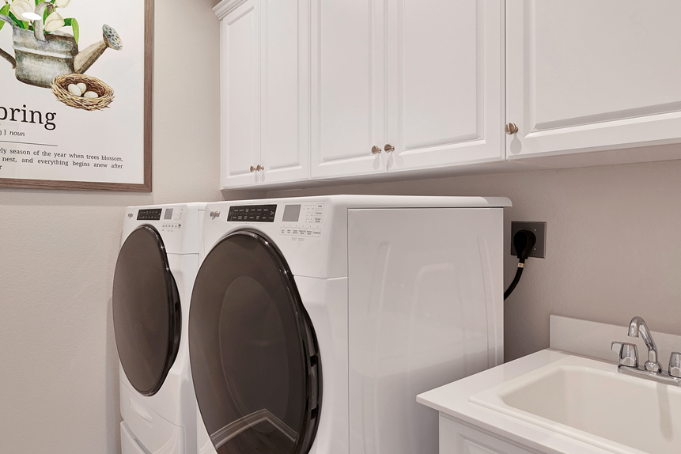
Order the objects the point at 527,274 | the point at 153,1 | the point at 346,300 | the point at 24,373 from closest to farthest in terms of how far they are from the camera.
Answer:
the point at 346,300 → the point at 527,274 → the point at 24,373 → the point at 153,1

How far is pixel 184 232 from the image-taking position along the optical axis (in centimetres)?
158

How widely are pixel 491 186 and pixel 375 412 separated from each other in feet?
3.11

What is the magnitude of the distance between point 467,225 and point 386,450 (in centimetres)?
64

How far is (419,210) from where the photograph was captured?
1.21 meters

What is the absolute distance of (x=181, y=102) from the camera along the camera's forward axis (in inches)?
93.2

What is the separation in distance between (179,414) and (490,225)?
1183 millimetres

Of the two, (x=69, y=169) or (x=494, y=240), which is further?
(x=69, y=169)

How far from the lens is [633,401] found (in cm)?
121

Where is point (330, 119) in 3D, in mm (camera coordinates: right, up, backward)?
(-42, 402, -1763)

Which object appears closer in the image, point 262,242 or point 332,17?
point 262,242

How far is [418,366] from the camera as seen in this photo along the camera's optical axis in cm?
121

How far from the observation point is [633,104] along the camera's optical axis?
1.02 metres

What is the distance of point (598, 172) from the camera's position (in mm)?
1432

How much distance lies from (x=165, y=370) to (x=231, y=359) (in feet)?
1.69

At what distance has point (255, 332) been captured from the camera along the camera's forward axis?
1144mm

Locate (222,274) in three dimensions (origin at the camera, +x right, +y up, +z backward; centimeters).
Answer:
(-33, -13, -127)

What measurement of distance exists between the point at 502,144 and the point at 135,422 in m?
1.73

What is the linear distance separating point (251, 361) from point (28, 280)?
1364 mm

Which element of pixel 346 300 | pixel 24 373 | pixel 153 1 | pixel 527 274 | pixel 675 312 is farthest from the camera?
pixel 153 1

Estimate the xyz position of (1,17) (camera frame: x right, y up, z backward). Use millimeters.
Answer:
(-1389, 859, -1861)

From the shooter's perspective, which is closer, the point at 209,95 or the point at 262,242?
the point at 262,242

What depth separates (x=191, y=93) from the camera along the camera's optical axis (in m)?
2.40
